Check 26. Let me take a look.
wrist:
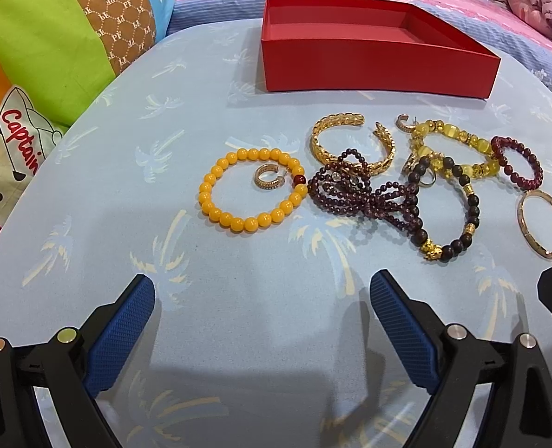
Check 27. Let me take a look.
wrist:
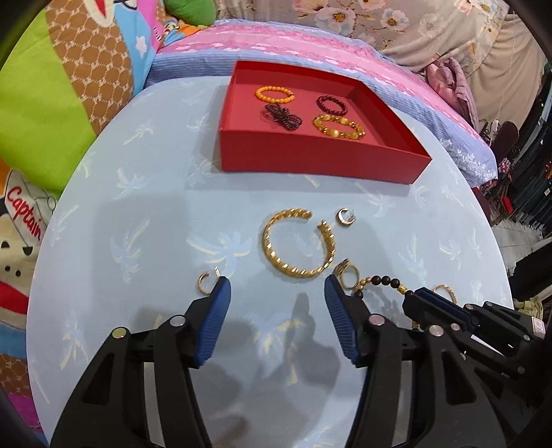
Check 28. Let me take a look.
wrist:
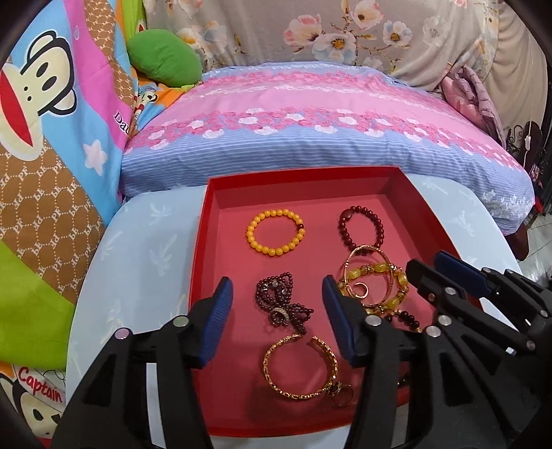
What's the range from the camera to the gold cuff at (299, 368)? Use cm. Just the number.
14.5
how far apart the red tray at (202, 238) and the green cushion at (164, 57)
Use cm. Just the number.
72.6
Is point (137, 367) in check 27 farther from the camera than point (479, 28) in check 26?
no
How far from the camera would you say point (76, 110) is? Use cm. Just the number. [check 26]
25.9
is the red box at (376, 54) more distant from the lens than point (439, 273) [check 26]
yes
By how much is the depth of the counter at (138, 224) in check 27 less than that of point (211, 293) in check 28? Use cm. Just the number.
2.8
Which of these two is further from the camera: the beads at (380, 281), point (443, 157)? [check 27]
point (443, 157)
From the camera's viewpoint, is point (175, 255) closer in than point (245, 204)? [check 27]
yes
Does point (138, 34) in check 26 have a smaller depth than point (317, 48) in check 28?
yes
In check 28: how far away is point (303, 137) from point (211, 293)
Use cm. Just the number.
26.5
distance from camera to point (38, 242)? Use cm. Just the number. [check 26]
14.9
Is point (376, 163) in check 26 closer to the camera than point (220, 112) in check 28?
yes
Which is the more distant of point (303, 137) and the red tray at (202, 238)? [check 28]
point (303, 137)
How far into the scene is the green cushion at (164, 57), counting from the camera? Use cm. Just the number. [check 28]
48.0
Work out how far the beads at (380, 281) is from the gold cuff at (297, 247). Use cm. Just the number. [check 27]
7.5
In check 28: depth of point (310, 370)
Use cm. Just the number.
14.3
